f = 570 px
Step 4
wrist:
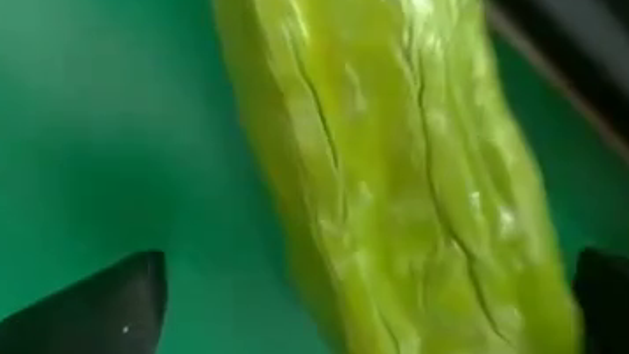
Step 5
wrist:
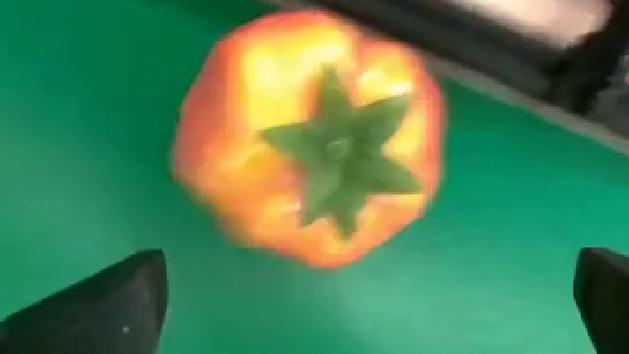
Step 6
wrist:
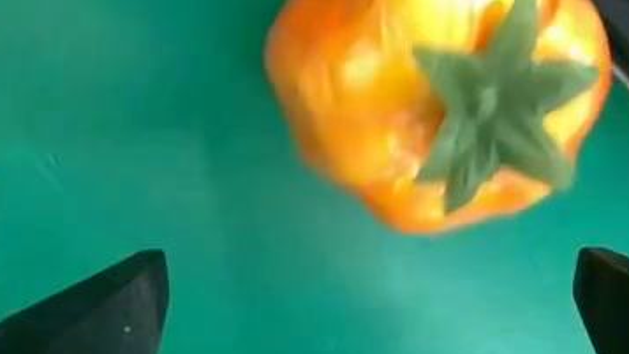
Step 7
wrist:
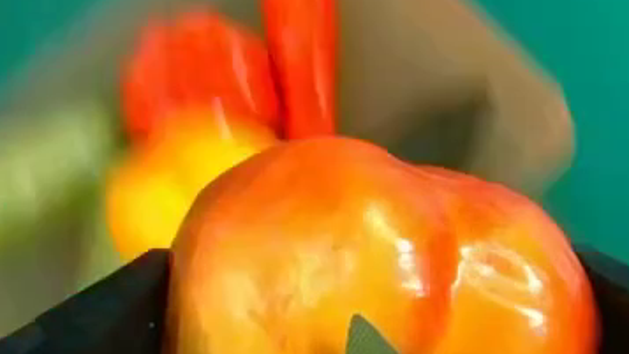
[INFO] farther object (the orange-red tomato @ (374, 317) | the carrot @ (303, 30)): the carrot
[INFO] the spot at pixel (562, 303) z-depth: 0.082 meters
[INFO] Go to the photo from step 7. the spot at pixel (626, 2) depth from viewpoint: 0.280 meters
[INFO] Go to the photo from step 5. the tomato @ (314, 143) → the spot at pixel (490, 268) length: 0.117 meters
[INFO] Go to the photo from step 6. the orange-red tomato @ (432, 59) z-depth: 0.116 meters
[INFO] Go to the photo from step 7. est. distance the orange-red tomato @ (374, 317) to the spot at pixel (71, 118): 0.253 meters
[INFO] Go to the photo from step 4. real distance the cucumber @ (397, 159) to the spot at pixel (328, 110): 0.012 meters
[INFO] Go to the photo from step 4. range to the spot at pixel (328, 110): 0.081 meters
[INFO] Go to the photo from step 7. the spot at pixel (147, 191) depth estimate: 0.225 meters
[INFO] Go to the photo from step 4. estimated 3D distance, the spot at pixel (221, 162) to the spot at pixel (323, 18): 0.052 meters
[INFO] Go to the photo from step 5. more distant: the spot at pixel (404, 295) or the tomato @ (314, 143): the spot at pixel (404, 295)
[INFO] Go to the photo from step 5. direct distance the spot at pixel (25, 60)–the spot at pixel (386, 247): 0.151 meters
